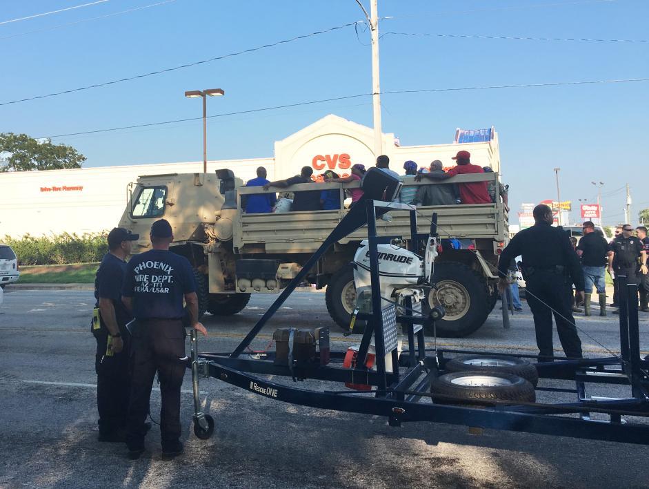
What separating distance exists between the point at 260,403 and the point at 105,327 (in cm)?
177

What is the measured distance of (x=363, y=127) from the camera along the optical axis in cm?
3212

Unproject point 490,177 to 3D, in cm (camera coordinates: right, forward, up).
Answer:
(253, 951, 101)

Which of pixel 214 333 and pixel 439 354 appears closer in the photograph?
pixel 439 354

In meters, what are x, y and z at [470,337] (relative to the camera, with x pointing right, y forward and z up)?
(2.26, 9.69, -1.44)

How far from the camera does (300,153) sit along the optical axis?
33281mm

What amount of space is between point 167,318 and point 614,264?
11158mm

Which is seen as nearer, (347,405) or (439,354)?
(347,405)

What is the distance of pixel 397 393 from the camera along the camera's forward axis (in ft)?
13.7

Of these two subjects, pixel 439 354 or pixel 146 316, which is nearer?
pixel 146 316

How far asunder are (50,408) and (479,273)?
6.28 m

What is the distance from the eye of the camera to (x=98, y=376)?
5168mm

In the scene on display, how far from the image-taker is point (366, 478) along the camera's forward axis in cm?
414

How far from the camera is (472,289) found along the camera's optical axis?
30.9 ft

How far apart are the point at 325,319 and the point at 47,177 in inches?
1323

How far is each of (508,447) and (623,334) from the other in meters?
1.18

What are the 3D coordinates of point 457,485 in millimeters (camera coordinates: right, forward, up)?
(857, 4023, -1548)

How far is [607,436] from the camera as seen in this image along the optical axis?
3.46m

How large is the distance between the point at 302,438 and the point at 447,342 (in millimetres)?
4559

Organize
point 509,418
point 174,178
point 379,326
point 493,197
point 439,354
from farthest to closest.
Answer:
point 174,178 > point 493,197 > point 439,354 > point 379,326 > point 509,418

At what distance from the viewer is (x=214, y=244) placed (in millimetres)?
11078

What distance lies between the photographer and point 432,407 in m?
3.85

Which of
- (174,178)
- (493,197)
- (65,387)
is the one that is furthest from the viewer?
(174,178)
